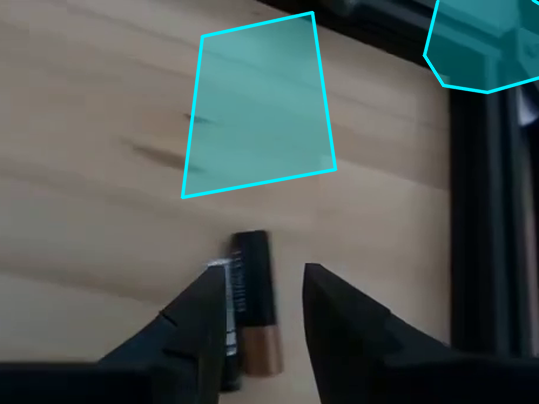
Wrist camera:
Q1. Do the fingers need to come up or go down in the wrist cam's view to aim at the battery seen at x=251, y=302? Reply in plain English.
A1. To point straight at the battery seen at x=251, y=302, the robot's hand shifts in its camera picture down.

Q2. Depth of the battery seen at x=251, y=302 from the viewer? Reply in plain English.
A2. Seen from the camera, the battery seen at x=251, y=302 lies at a depth of 12.9 cm.

